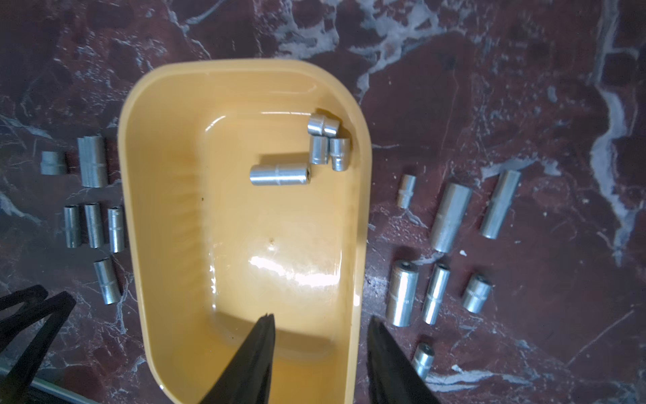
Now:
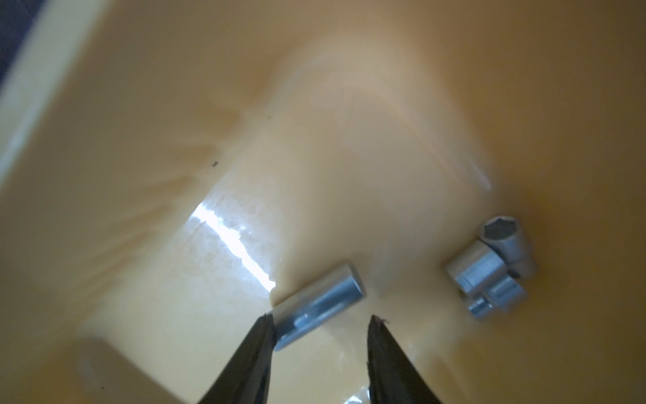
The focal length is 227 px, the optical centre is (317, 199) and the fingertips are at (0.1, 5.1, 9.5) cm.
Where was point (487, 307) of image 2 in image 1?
[341, 161]
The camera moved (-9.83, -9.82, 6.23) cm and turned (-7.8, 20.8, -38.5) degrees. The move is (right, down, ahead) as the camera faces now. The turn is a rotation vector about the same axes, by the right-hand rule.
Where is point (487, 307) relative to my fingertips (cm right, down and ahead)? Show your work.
Match in image 1: (341, 161)
Lens distortion: small
Without the rotation = (341, 161) rotated by (7.8, -20.8, 38.5) degrees = (293, 127)
Disparity in x = 293 - 487 = -194 px
Pixels from centre = 293 - 317 = -24 px
Depth = (focal length * move right - pixels from centre * move ahead) / disparity = (227 * (-9.83) - (-24) * 6.23) / (-194) = (-2231.41 - (-149.52)) / (-194) = -2081.89 / (-194) = 10.7 cm
Right of the camera ~ 8.0 cm
Down from the camera ~ 4.8 cm
Offset = (right, down, depth) - fingertips = (8.0, 4.8, 10.7) - (0.1, 5.1, 9.5) = (7.9, -0.3, 1.2) cm
Between the fingers? no
